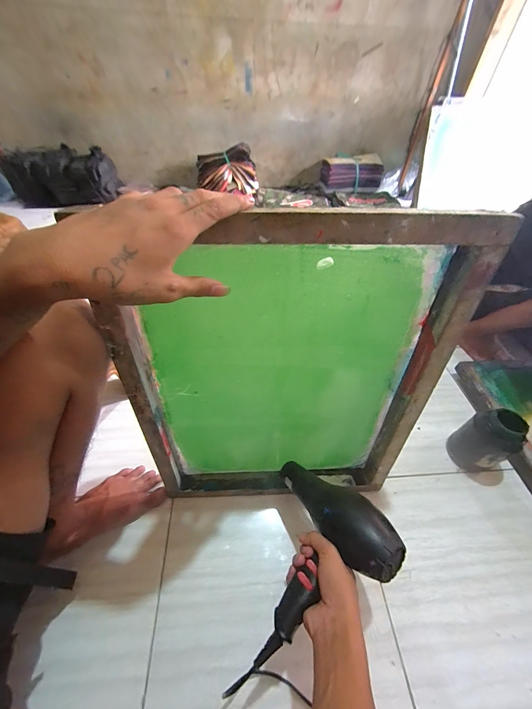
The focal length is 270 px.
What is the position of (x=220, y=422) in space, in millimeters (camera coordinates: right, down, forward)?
(-83, 124, 499)

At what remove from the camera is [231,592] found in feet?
1.623

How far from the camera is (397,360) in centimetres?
42.4

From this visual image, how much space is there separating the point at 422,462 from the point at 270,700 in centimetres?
51.4

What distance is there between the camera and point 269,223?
264mm

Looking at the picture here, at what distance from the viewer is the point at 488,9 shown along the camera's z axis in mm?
1435

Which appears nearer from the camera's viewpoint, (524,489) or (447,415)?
(524,489)

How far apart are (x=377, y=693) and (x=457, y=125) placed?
2.591 m

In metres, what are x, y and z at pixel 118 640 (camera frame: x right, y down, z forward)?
(-0.244, 0.473, 0.451)

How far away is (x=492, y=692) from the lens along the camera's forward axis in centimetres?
41.6

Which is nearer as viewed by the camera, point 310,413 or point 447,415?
point 310,413

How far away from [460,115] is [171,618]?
2.673m

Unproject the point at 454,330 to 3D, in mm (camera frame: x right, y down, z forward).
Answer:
(241, -31, 350)

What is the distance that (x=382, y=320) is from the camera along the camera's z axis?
1.237 ft

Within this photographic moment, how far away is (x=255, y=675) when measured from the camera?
1.397 ft

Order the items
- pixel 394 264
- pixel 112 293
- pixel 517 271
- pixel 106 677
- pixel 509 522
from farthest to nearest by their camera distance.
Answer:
1. pixel 517 271
2. pixel 509 522
3. pixel 106 677
4. pixel 394 264
5. pixel 112 293

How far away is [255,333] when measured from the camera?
38.7cm

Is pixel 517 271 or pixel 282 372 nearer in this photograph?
pixel 282 372

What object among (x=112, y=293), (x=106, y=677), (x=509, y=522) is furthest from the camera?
(x=509, y=522)

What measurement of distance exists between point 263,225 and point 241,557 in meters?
0.582

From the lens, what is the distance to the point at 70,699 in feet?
1.342

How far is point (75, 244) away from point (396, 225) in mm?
278

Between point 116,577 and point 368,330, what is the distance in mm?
625
